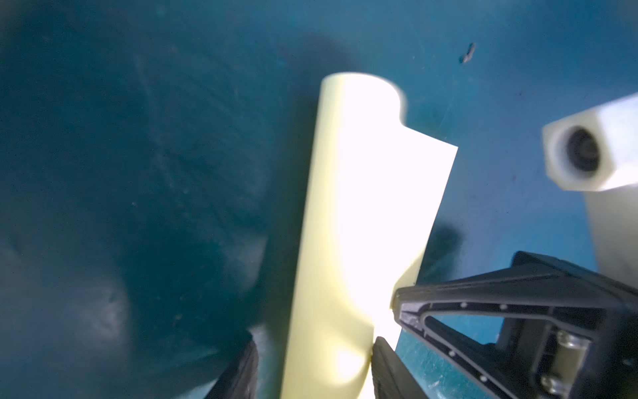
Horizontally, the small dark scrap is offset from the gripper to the right.
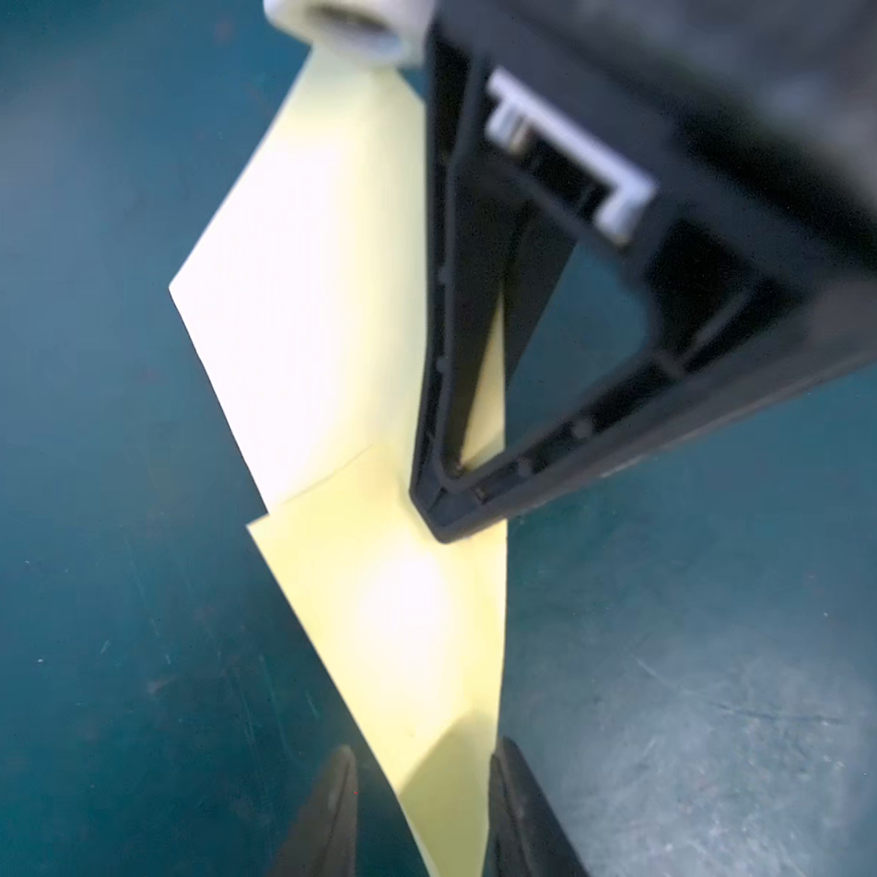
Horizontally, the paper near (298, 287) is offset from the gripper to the left.
